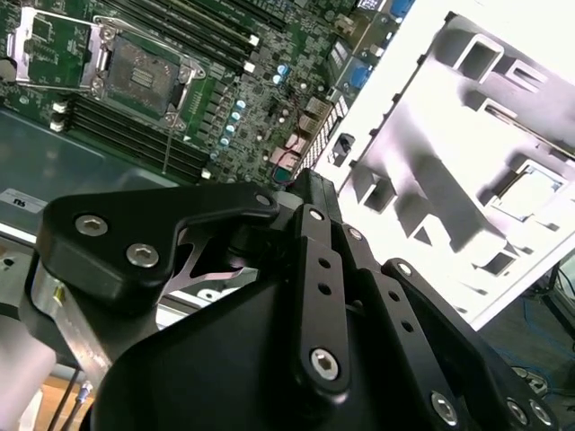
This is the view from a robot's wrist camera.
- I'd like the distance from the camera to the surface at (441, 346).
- Somewhere near 98 millimeters.
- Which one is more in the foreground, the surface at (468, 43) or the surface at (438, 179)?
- It's the surface at (468, 43).
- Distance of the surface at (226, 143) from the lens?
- About 350 millimeters.
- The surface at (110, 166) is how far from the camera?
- I'd say 357 millimeters.
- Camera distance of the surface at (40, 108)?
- I'd estimate 346 millimeters.
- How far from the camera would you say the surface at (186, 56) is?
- About 315 millimeters from the camera.
